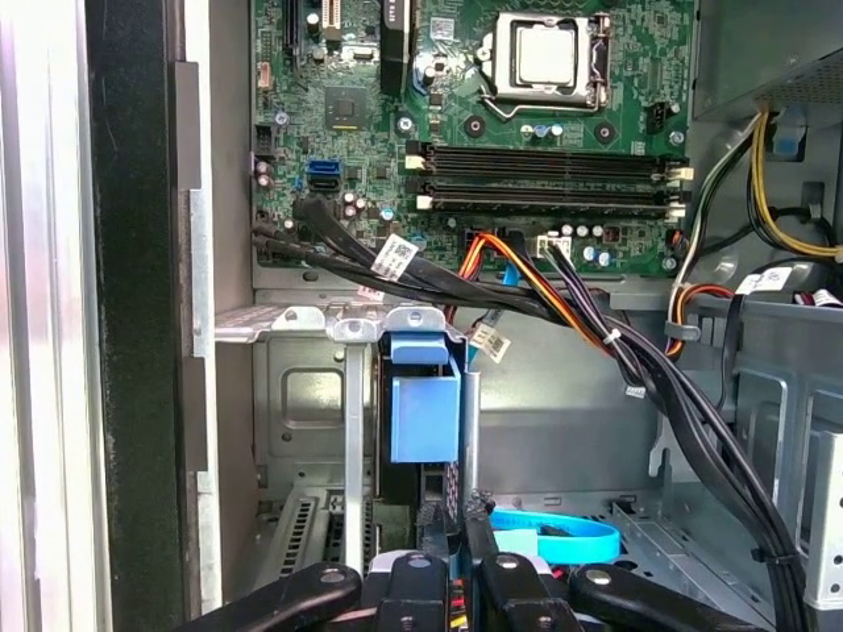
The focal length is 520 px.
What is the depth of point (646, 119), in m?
0.297
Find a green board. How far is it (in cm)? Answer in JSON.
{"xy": [651, 29], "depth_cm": 29.3}
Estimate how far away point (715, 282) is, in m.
0.319
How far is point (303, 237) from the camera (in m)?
0.279
